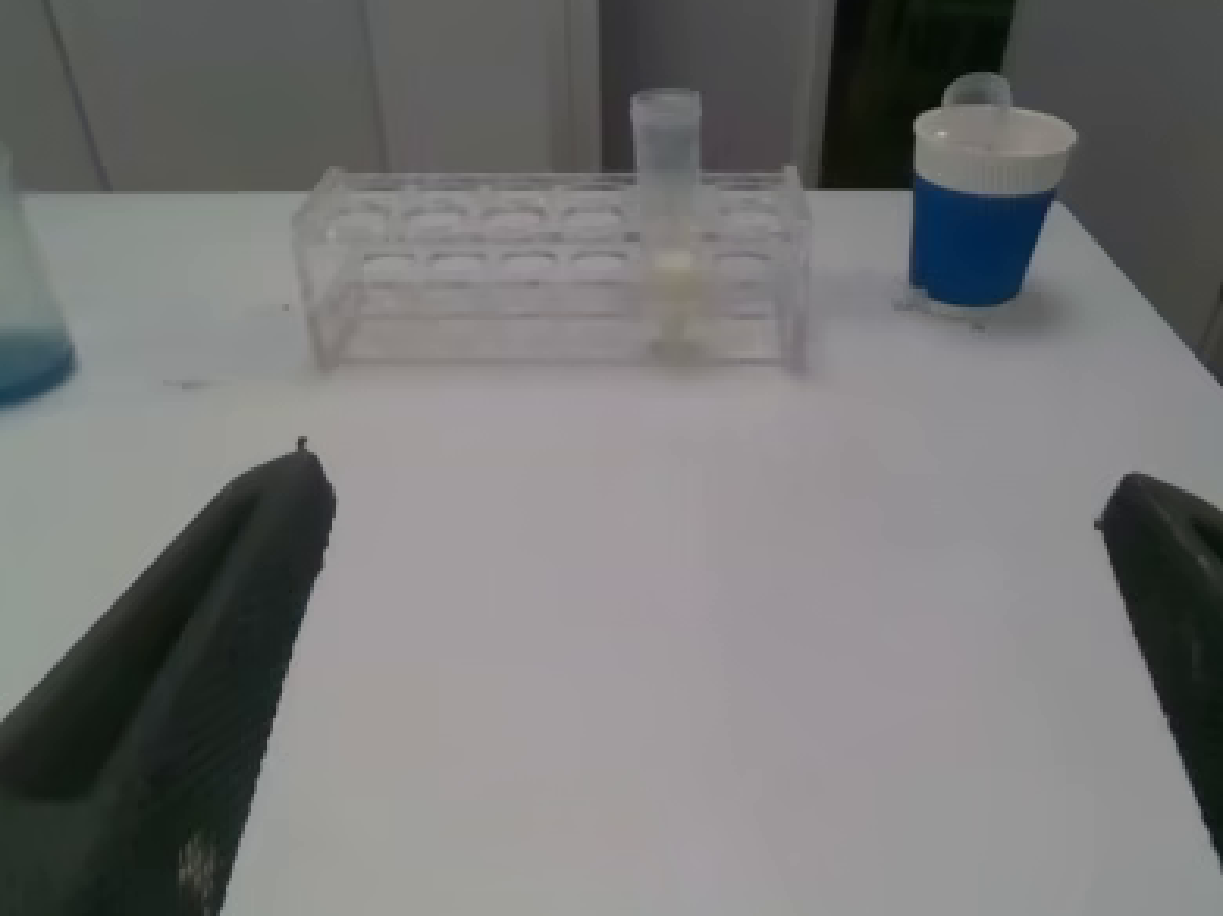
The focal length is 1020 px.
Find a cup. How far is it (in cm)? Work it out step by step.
Pixel: (992, 149)
Endpoints: (912, 172), (1042, 220)
Span in pixels = √((1042 - 912)² + (220 - 172)²) = 139 px
True span ≈ 6.8 cm
Distance = focal length × true span / span in pixels = 1020 × 6.8 / 139 = 49.9 cm
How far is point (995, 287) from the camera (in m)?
0.525
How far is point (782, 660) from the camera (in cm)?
34.4
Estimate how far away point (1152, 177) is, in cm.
150.6
